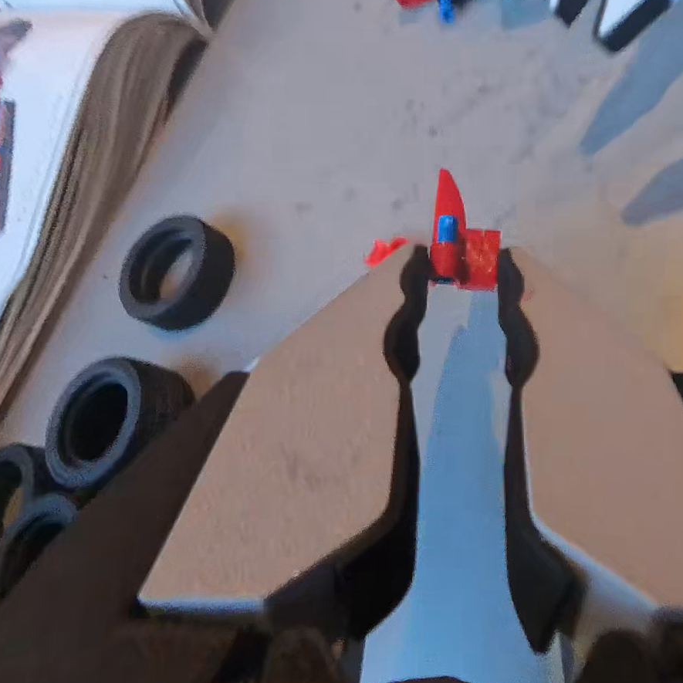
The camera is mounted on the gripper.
Find the depth of pixel (49, 344). Tell me briefly. Pixel (49, 344) sits 28.7 centimeters from the camera.
how far away is pixel (302, 637) from the camera in this shot
Tell me briefly. From where the picture was taken, pixel (302, 637) is about 6.4 centimeters away.
I'd like the distance from the camera to pixel (659, 365). Tell me briefly. Looking through the camera, pixel (659, 365) is about 8.9 centimeters away.
Is the gap between the camera and pixel (245, 293) smaller than 50 centimeters? Yep.
